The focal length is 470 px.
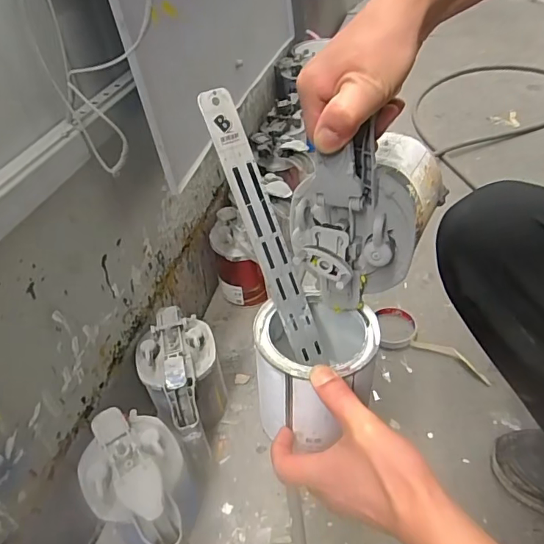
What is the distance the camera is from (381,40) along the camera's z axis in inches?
12.10

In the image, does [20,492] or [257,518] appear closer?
[20,492]

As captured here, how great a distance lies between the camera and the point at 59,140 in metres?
0.45

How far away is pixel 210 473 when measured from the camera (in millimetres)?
658

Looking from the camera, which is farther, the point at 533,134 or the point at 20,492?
the point at 533,134

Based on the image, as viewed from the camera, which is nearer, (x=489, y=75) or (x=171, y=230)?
(x=171, y=230)

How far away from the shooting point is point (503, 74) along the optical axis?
167.5cm

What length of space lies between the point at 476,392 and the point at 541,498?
0.17 meters

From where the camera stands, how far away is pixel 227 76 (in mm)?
749

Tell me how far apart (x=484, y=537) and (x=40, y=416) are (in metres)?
0.42

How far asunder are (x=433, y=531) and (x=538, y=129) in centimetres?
136.8

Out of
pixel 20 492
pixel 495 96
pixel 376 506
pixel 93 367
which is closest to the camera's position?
pixel 376 506

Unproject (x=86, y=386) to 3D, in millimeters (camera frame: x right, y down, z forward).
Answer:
(-224, 138, 569)

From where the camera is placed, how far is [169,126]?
603 millimetres

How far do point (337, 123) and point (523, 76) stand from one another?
1.69 m

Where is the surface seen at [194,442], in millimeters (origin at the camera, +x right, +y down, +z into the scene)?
(-97, 213, 589)

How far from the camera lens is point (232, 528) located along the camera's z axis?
60.5 cm

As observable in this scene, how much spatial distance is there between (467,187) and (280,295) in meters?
0.90

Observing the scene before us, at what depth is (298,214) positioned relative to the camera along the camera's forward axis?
0.39 metres

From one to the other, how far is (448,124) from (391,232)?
3.781 ft

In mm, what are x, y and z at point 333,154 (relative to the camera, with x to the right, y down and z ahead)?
(43, -82, 327)

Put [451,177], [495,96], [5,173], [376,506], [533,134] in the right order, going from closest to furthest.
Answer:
[376,506] → [5,173] → [451,177] → [533,134] → [495,96]

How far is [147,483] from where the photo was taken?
479 mm
